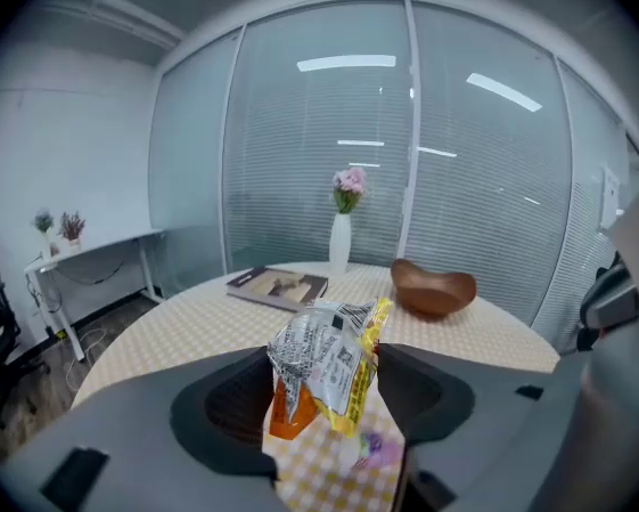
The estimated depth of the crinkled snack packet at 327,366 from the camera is sixty-four millimetres.
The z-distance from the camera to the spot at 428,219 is seven hundred thirty millimetres.
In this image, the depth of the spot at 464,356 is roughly two hundred thirty-three millimetres.
